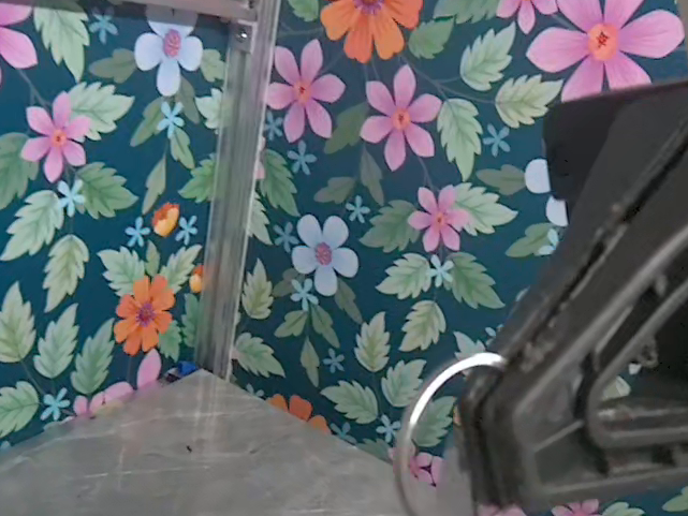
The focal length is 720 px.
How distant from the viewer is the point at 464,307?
2.581 feet

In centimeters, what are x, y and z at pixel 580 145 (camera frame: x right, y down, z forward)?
(5.1, -2.2, 15.3)

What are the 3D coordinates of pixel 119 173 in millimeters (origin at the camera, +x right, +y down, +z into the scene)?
(-212, -70, 772)

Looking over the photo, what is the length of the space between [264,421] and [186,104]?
32.6 cm

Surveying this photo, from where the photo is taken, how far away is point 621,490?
0.307ft

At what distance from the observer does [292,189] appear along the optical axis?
0.877m

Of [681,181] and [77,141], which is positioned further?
[77,141]

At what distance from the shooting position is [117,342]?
2.719 feet

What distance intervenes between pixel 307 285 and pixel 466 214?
22.3 cm

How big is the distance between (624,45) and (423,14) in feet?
0.669

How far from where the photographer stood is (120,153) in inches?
30.13

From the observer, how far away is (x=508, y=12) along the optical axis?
713 millimetres

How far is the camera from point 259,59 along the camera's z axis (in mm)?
851

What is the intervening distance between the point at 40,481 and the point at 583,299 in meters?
0.680

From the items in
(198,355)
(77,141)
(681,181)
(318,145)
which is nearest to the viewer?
(681,181)

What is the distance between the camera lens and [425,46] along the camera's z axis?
76.3 centimetres

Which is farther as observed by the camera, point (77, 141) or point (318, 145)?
point (318, 145)

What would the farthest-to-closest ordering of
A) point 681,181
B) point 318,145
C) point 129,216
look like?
1. point 318,145
2. point 129,216
3. point 681,181

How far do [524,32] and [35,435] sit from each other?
59.8 cm

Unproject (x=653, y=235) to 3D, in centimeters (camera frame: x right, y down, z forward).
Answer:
(4.4, -0.3, 9.7)

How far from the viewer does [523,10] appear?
2.311 ft

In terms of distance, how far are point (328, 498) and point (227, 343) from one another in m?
0.296
